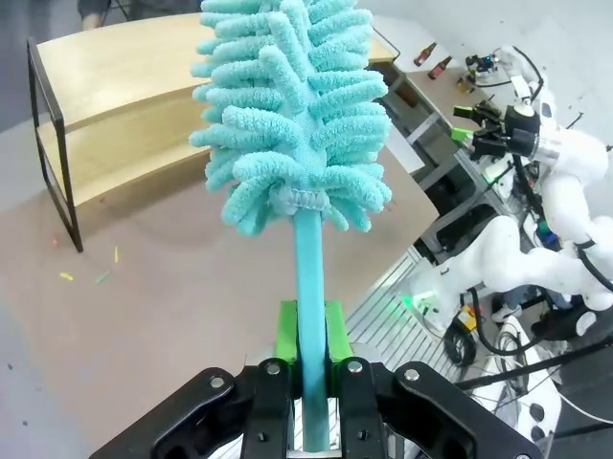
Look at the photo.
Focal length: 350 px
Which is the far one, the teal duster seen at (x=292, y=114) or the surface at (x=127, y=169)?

the surface at (x=127, y=169)

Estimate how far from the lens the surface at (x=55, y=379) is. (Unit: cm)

45.7 centimeters

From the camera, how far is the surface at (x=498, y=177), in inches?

72.8 inches

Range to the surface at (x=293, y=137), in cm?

10.9 centimeters

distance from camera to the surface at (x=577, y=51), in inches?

86.9 inches

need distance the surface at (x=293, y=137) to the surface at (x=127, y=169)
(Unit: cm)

53.1 centimeters

